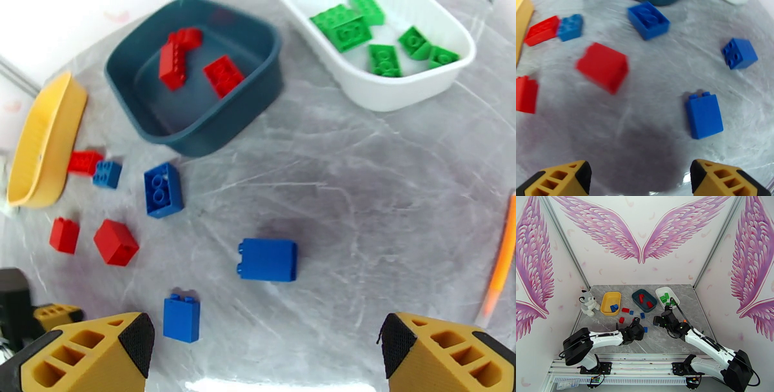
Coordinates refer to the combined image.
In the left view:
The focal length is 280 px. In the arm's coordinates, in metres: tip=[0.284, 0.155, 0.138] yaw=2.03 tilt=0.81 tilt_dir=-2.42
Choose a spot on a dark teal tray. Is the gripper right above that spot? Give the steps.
Dark teal tray: at (194, 129)
Going straight down, the gripper lands at: (309, 302)
Gap right in the image: about -0.078 m
Gap up in the image: about 0.134 m
Image right, in the arm's axes = (cos(yaw), sin(yaw)) = (cos(2.03), sin(2.03)) = (-0.443, 0.896)
Image up, in the arm's axes = (-sin(yaw), cos(yaw)) = (-0.896, -0.443)
Move = gap right * image right + gap up * image up = -0.078 * (-0.443, 0.896) + 0.134 * (-0.896, -0.443) = (-0.086, -0.129) m
Goal = tip + move = (0.284, 0.155) + (-0.086, -0.129) = (0.198, 0.026) m
Distance to move = sqrt((-0.086)^2 + (-0.129)^2) = 0.155 m
Lined up (within 0.02 m)? 0.155 >= 0.02, so no
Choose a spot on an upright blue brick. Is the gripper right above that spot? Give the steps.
Upright blue brick: at (182, 316)
Going straight down, the gripper lands at: (309, 302)
Gap right in the image: about -0.111 m
Gap up in the image: about -0.017 m
Image right, in the arm's axes = (cos(yaw), sin(yaw)) = (cos(2.03), sin(2.03)) = (-0.443, 0.896)
Image up, in the arm's axes = (-sin(yaw), cos(yaw)) = (-0.896, -0.443)
Move = gap right * image right + gap up * image up = -0.111 * (-0.443, 0.896) + (-0.017) * (-0.896, -0.443) = (0.064, -0.092) m
Goal = tip + move = (0.284, 0.155) + (0.064, -0.092) = (0.348, 0.063) m
Distance to move = sqrt(0.064^2 + (-0.092)^2) = 0.112 m
Lined up (within 0.02 m)? 0.112 >= 0.02, so no
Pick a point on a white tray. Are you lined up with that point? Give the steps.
White tray: at (393, 96)
Going straight down, the gripper lands at: (309, 302)
Gap right in the image: about 0.086 m
Gap up in the image: about 0.162 m
Image right, in the arm's axes = (cos(yaw), sin(yaw)) = (cos(2.03), sin(2.03)) = (-0.443, 0.896)
Image up, in the arm's axes = (-sin(yaw), cos(yaw)) = (-0.896, -0.443)
Move = gap right * image right + gap up * image up = 0.086 * (-0.443, 0.896) + 0.162 * (-0.896, -0.443) = (-0.183, 0.005) m
Goal = tip + move = (0.284, 0.155) + (-0.183, 0.005) = (0.101, 0.160) m
Distance to move = sqrt((-0.183)^2 + 0.005^2) = 0.183 m
Lined up (within 0.02 m)? 0.183 >= 0.02, so no
